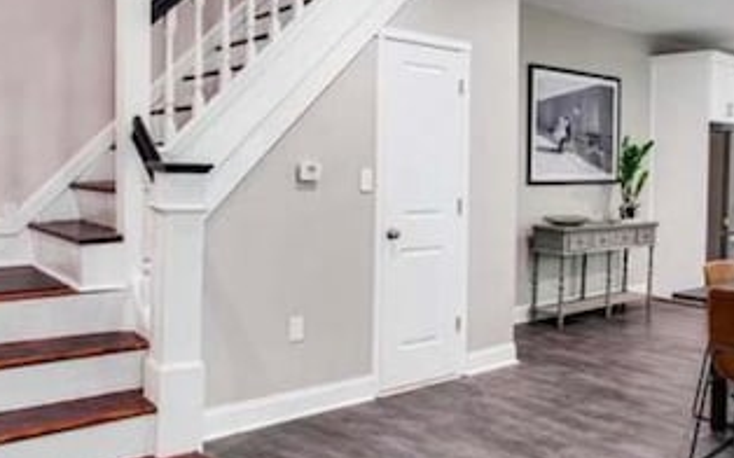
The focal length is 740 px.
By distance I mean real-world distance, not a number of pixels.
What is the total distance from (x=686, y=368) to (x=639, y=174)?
9.37ft

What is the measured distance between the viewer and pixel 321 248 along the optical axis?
400cm

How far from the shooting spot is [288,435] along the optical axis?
12.1 ft

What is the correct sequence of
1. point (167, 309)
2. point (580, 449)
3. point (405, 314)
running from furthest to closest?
point (405, 314) > point (580, 449) > point (167, 309)

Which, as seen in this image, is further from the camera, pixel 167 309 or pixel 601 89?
pixel 601 89

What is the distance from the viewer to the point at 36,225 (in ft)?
12.8

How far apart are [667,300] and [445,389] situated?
3708mm

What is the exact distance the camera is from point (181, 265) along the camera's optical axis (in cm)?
295

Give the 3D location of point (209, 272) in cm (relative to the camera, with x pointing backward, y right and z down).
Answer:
(-363, -74, 20)

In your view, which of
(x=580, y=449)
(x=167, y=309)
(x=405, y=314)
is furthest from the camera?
(x=405, y=314)

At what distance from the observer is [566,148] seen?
253 inches

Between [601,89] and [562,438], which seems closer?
[562,438]

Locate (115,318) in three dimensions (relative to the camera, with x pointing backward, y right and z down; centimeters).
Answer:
(-333, -107, 38)

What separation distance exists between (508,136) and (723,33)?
12.0 ft

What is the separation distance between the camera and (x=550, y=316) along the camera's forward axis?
6.22 m

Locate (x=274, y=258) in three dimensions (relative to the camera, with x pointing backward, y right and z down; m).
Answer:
(-3.83, -0.46, 0.14)

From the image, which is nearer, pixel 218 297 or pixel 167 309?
pixel 167 309

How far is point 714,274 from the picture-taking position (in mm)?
3905

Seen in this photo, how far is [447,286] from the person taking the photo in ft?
14.9

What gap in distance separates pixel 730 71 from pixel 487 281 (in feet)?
13.9

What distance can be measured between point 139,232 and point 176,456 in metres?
0.99

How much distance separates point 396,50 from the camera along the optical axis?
4169 millimetres

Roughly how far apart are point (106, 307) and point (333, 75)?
1599 mm
